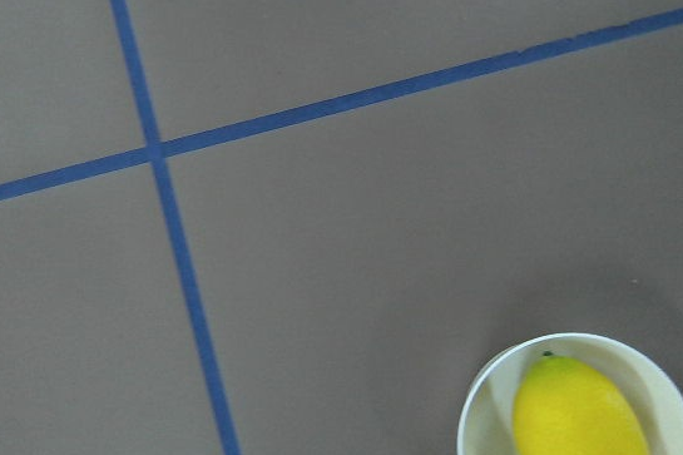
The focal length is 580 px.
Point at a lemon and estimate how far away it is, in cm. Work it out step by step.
Location: (580, 439)
Opposite edges: (513, 420), (637, 420)
Apparent size = 637 − 513 = 124 px
Real size ≈ 6.2 cm
Depth = focal length × real size / apparent size = 580 × 6.2 / 124 = 29.0 cm
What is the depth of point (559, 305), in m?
0.347
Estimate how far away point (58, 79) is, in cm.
37.0
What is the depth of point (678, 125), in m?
0.352
